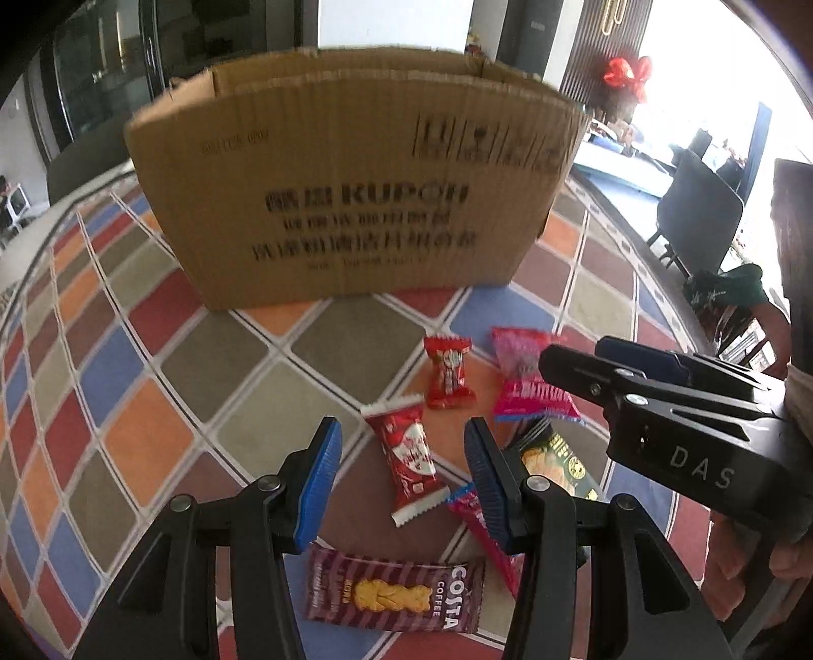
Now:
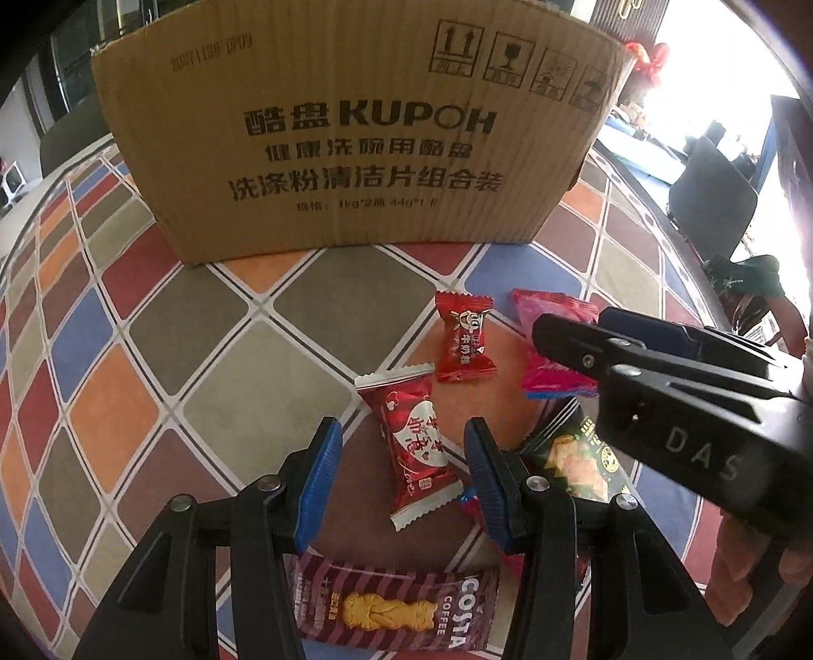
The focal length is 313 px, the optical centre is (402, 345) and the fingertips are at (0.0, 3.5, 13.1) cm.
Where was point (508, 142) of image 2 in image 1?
[481, 208]
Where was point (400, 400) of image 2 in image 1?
[397, 424]
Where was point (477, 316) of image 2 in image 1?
[458, 354]
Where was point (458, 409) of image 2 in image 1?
[444, 430]
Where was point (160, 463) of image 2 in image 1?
[196, 481]
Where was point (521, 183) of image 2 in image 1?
[495, 237]
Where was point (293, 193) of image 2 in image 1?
[305, 255]
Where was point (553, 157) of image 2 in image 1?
[521, 214]
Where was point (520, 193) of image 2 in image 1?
[495, 245]
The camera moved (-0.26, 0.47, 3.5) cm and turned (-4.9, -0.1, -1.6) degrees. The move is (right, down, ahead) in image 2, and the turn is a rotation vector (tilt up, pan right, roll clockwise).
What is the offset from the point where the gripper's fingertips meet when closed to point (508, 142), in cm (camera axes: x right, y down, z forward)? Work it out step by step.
In image 1: (481, 208)
Lens distortion: too large to triangulate
Estimated depth: about 11.5 cm
Right of the camera: about 4.8 cm
Down from the camera: about -9.2 cm
From the fingertips = (right, down, depth) - fingertips = (4.8, -9.2, 11.5) - (0.0, 3.5, 13.1) = (4.8, -12.7, -1.6) cm
Between the fingers? no
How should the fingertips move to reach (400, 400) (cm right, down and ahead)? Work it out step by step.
In image 1: (397, 424)
Lens distortion: small
With the camera's turn undone = (397, 424) rotated by (4.9, 0.1, 1.6) degrees = (396, 396)
Disparity in x = 396 - 400 = -4 px, too small to triangulate
Estimated depth: about 12.1 cm
Right of the camera = (x - centre x) * depth / focal length = (400 - 402) * 12.1 / 313 = -0.1 cm
Down from the camera = (y - centre y) * depth / focal length = (400 - 345) * 12.1 / 313 = 2.1 cm
From the fingertips = (right, down, depth) - fingertips = (-0.1, 2.1, 12.1) - (0.0, 3.5, 13.1) = (-0.1, -1.4, -1.0) cm
Between the fingers? maybe
